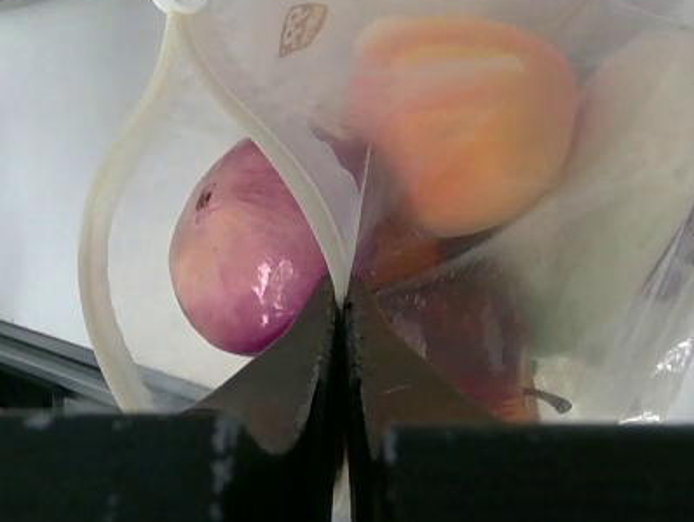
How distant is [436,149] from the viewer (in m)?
0.267

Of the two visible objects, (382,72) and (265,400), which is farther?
(382,72)

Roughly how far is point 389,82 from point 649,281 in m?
0.171

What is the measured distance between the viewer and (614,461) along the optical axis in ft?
0.100

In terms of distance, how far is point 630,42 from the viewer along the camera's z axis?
1.077 ft

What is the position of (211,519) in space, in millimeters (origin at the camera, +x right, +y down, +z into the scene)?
(-7, 14, 35)

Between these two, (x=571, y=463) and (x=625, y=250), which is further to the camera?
(x=625, y=250)

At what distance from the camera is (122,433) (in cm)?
3.1

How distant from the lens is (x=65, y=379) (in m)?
0.536

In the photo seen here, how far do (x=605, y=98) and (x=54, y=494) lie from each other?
342 millimetres

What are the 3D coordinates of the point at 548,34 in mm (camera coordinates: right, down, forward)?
(102, -117, 338)

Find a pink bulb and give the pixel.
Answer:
(251, 248)

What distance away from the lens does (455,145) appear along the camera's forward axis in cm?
26.6

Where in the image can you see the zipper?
(98,226)

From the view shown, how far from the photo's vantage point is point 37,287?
1.826 ft

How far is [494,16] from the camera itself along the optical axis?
34.7 cm

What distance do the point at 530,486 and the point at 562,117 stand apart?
0.273 metres

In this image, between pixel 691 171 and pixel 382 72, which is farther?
pixel 691 171

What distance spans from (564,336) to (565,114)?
117 millimetres
